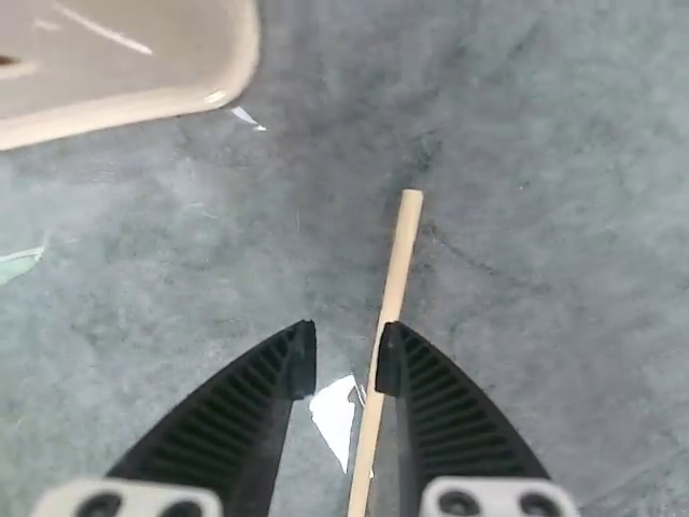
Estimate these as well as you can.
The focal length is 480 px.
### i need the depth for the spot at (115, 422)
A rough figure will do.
17 cm

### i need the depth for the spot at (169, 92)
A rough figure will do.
15 cm

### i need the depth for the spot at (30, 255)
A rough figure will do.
17 cm

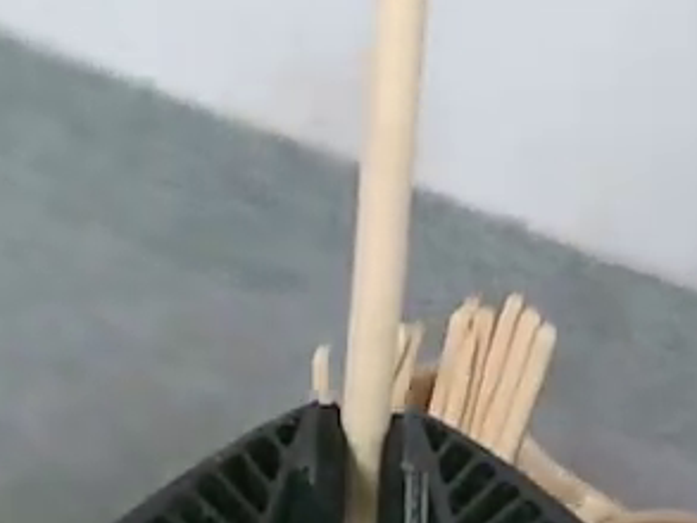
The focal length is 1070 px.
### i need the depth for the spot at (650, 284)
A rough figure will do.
56 cm

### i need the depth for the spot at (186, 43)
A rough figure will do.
57 cm

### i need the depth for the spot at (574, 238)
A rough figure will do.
57 cm

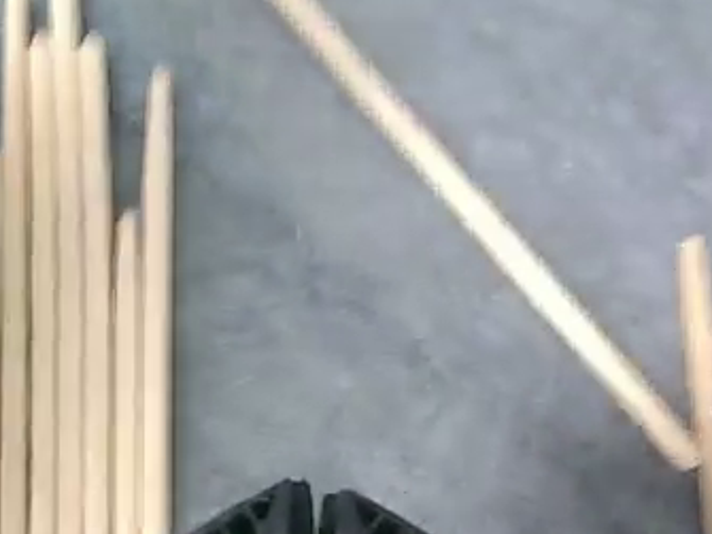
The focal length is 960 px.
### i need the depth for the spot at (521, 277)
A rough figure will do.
22 cm

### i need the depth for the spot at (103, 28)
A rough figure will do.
24 cm

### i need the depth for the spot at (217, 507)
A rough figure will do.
21 cm

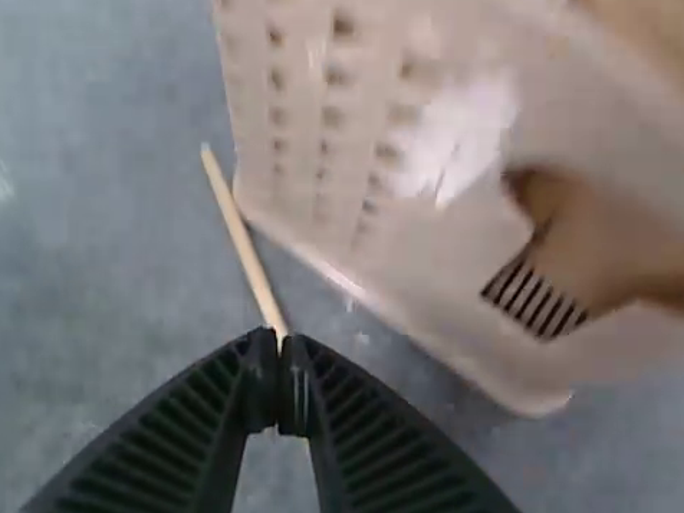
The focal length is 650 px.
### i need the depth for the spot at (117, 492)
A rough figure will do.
9 cm

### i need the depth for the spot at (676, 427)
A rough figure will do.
23 cm

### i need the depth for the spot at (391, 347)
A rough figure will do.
23 cm

